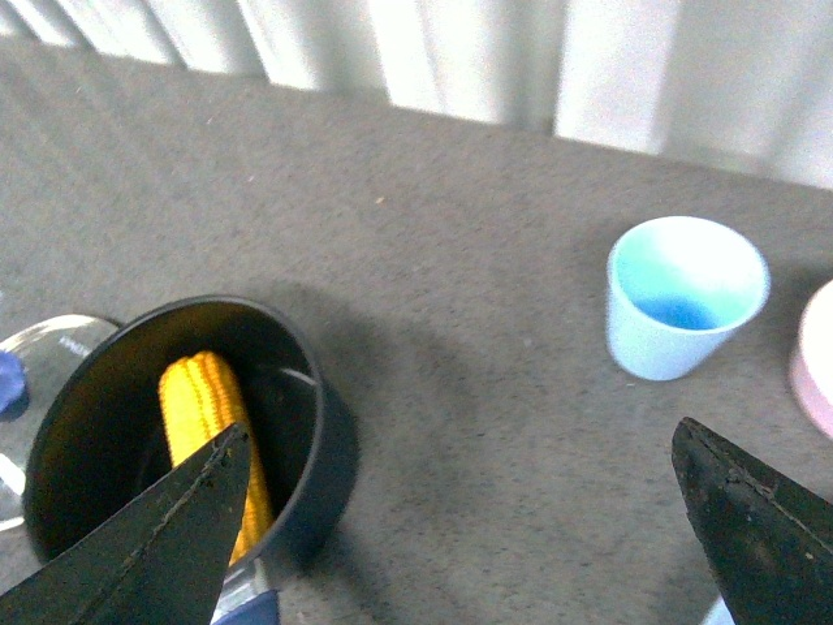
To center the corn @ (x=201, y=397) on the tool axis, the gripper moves 144 mm to the left and 136 mm down.
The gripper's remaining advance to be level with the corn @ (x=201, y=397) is 180 mm.
